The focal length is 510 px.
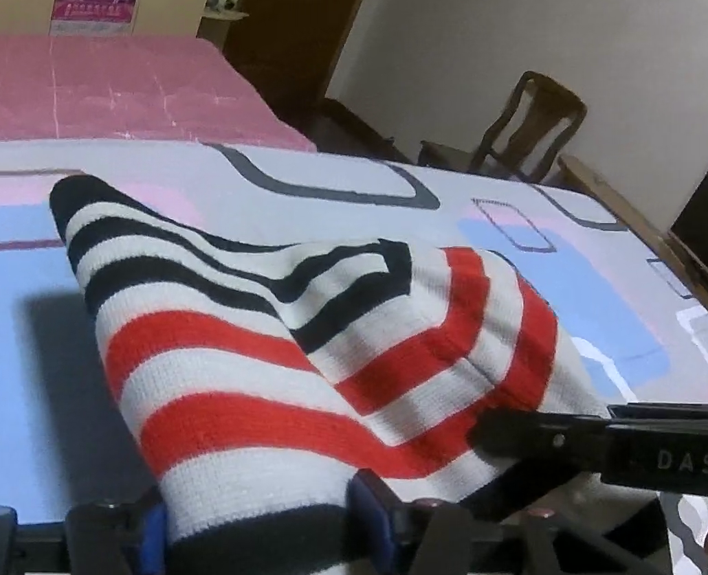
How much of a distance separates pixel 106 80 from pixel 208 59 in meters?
0.53

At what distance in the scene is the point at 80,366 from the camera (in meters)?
0.24

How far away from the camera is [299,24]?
300.4 centimetres

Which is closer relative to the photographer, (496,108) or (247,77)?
(496,108)

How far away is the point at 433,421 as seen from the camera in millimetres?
210

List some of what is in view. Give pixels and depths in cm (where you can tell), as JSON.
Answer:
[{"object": "pink bed", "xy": [44, 86], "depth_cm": 108.4}, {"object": "small knitted garment", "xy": [250, 374]}, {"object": "wooden chair", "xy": [525, 127], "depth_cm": 236.9}]

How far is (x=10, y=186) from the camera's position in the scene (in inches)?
13.13

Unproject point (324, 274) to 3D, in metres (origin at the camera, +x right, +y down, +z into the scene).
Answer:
(-0.014, -0.007, 0.256)

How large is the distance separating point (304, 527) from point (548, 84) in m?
2.56

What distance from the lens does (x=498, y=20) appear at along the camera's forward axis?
96.55 inches

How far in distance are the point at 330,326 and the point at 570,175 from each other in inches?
79.18

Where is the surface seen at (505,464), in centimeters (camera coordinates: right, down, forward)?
(6.4, 6.9, 19.4)

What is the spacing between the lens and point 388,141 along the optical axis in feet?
10.55

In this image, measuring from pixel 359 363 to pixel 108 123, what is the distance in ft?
3.42

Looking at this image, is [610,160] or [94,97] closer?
[94,97]

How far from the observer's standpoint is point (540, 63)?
2.30 meters

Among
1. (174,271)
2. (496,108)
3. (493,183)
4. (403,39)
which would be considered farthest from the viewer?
(403,39)

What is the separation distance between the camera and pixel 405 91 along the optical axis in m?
3.06
